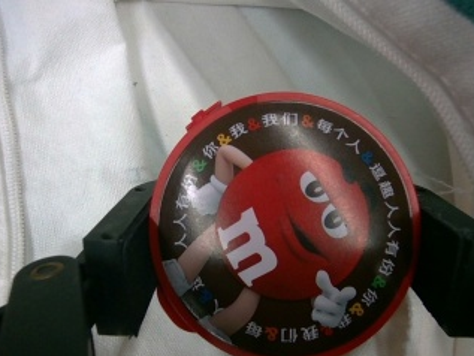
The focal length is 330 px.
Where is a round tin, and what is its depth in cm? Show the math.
Position in the image: (286, 211)
Edge pixels: (151, 225), (419, 225)
Apparent size = 419 − 151 = 268 px
Physical size ≈ 5.5 cm
Depth = focal length × physical size ÷ apparent size = 330 × 5.5 ÷ 268 = 6.8 cm
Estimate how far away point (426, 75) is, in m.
0.08
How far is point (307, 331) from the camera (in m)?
0.06
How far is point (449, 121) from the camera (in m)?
0.08
